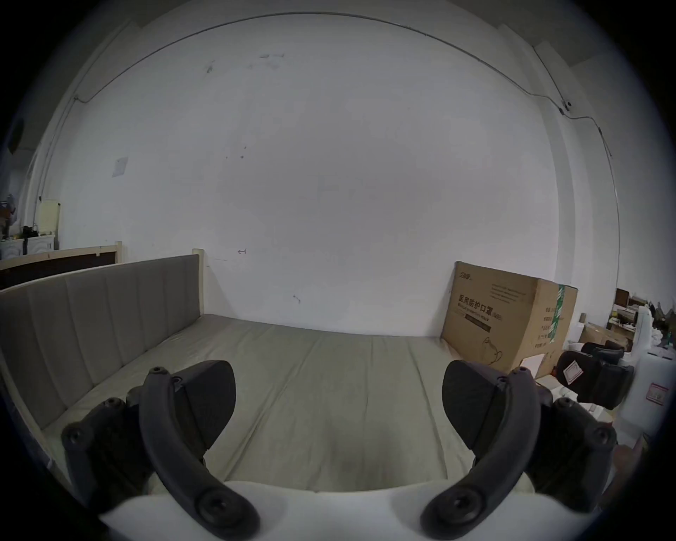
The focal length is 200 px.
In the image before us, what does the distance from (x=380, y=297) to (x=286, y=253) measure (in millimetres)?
571

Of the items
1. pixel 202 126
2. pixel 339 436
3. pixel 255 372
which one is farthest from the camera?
pixel 202 126

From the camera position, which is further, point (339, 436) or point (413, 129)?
point (413, 129)

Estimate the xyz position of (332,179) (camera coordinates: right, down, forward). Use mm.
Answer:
(-33, -487, 992)

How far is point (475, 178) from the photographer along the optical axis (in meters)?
1.030

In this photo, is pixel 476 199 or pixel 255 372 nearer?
pixel 255 372

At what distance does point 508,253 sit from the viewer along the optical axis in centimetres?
111.8

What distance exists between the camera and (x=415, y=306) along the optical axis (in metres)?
1.122

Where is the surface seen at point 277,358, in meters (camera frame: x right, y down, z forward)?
(-0.248, 0.354, 0.740)

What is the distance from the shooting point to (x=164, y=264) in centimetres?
66.2

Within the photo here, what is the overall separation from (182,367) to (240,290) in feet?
1.891

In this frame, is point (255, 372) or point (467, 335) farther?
point (467, 335)

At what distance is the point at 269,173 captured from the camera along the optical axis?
37.96 inches

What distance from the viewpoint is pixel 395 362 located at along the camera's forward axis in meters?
0.810

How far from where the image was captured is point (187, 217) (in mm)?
959

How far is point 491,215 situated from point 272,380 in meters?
1.550

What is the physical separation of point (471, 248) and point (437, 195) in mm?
408

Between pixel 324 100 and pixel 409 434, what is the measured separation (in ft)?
5.184

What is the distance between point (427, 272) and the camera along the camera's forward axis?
3.605 feet

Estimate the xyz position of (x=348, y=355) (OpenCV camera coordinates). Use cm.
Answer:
(4.7, 37.8, 84.9)

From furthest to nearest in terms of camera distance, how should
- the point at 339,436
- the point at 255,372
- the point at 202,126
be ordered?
the point at 202,126, the point at 255,372, the point at 339,436

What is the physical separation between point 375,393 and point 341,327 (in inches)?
20.98

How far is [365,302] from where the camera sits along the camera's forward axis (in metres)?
1.094
